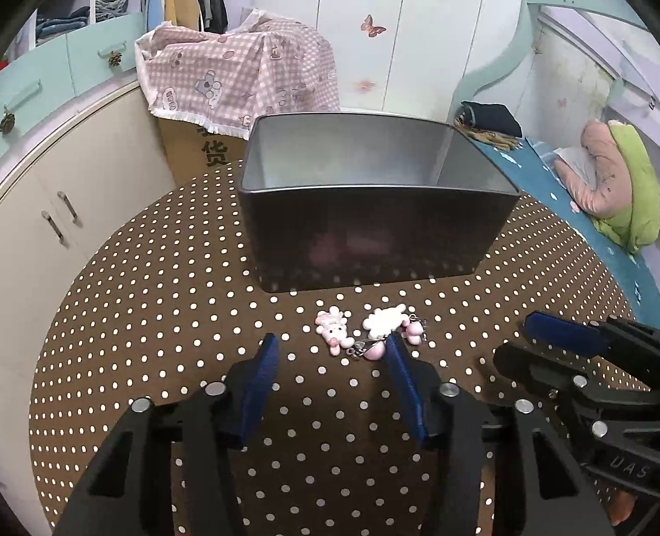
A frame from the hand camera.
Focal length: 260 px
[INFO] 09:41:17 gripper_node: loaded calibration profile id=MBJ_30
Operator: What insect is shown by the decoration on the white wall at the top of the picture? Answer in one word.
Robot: Butterfly
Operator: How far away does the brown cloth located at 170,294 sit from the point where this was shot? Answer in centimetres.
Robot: 14.2 centimetres
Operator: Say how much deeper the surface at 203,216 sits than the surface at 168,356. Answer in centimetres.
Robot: 6.9 centimetres
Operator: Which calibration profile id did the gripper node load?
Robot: The gripper node loaded calibration profile MBJ_30.
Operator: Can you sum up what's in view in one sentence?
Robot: Black and blue gripper jaws reach toward small pink and white charms beside a dark, open metal container on a round table with a brown polka-dot cover, with cabinets and a bed in the background.
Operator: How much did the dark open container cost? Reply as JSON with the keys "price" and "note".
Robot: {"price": null, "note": "The photo doesn't show what the container cost, so I can't tell."}
